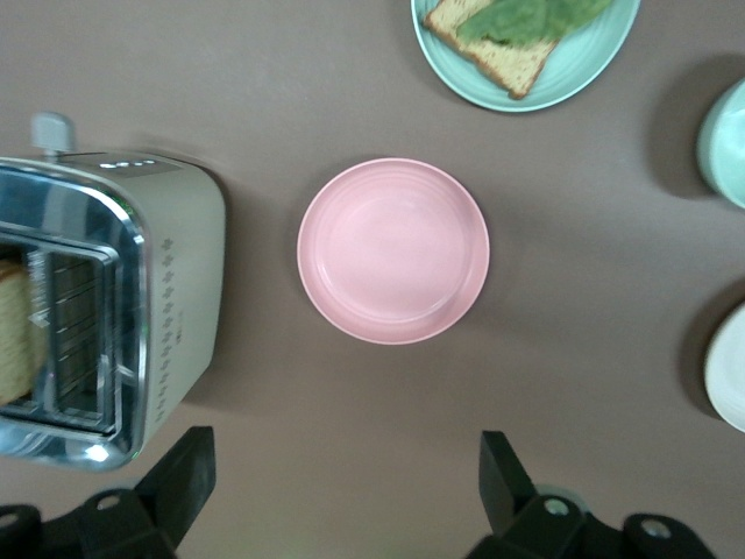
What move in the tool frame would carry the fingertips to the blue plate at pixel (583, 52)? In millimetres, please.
202 mm to the right, 253 mm up and 273 mm forward
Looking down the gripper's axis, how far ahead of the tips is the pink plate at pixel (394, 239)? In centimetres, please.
around 33.0 cm
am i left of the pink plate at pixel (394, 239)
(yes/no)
yes
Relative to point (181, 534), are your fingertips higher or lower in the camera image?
higher
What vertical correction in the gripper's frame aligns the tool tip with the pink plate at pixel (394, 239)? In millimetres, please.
82 mm up
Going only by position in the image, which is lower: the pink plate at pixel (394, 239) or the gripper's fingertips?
the gripper's fingertips
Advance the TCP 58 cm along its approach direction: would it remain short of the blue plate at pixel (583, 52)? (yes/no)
no
